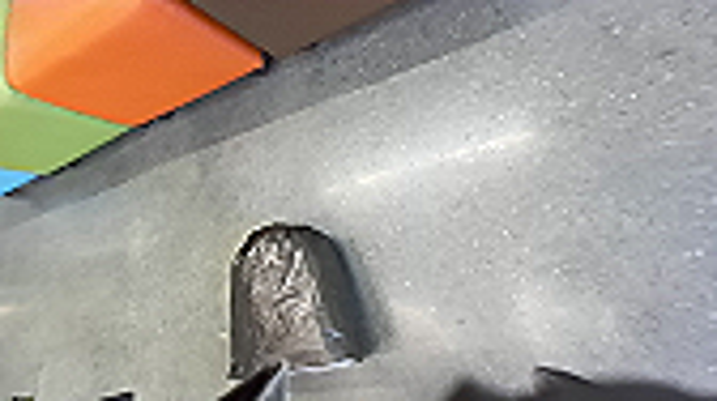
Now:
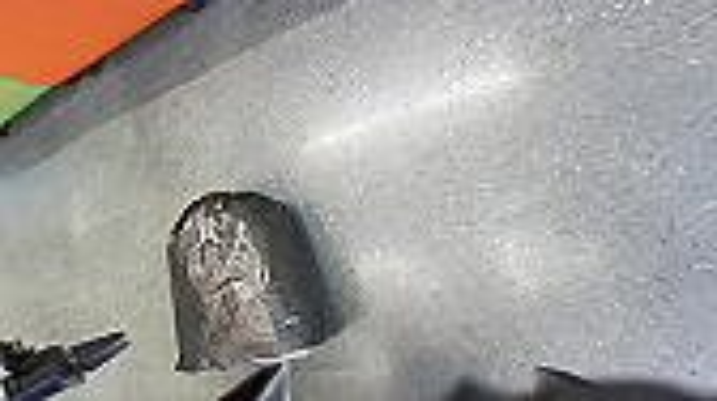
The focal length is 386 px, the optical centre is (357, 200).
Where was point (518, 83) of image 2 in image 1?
[532, 150]
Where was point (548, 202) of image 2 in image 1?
[557, 247]
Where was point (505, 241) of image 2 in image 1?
[521, 277]
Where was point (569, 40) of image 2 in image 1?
[573, 120]
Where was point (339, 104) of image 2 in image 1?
[382, 158]
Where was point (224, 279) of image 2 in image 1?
[282, 296]
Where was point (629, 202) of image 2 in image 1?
[623, 250]
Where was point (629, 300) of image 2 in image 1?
[624, 332]
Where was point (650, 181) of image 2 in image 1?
[639, 234]
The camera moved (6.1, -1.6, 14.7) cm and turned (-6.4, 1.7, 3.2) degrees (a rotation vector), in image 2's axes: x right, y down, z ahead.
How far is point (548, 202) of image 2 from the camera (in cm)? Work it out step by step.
Match in image 1: (557, 247)
Lens distortion: small
Without the rotation = (557, 247) rotated by (6.4, -1.7, -3.2) degrees = (543, 193)
Shift in y = 193 - 202 = -9 px, too small to triangulate
Depth by eye ~ 60.2 cm
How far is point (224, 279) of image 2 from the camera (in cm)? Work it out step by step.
Match in image 1: (282, 296)
Lens distortion: small
Without the rotation = (282, 296) rotated by (6.4, -1.7, -3.2) degrees = (276, 256)
Shift in x = 276 - 224 = 52 px
Pixels from centre = 276 - 357 = -81 px
Depth = (focal length * move right - pixels from centre * move ahead) / shift = (386 * 6.1 - (-81) * 14.7) / 52 = (2354.6 - (-1190.7)) / 52 = 3545.3 / 52 = 68.2 cm
